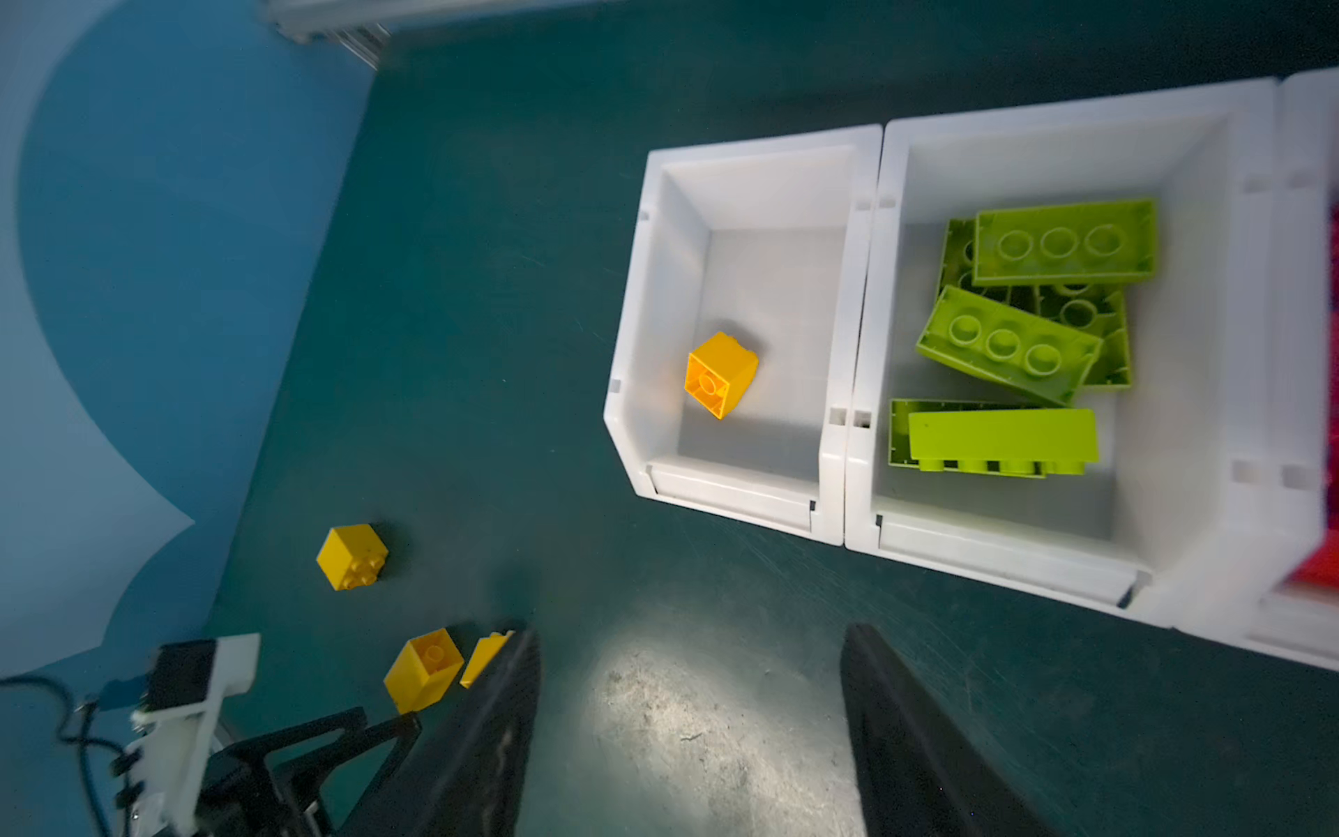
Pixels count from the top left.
In the picture, is moving to the small yellow lego at x=351, y=559 from the centre a move away from or towards the right edge?
away from
Should the robot plan a wider path for the small yellow lego at x=351, y=559 than for the end white bin at x=755, y=216?
no
Pushing it toward the image centre, which direction does the small yellow lego at x=351, y=559 go: left or right?
right
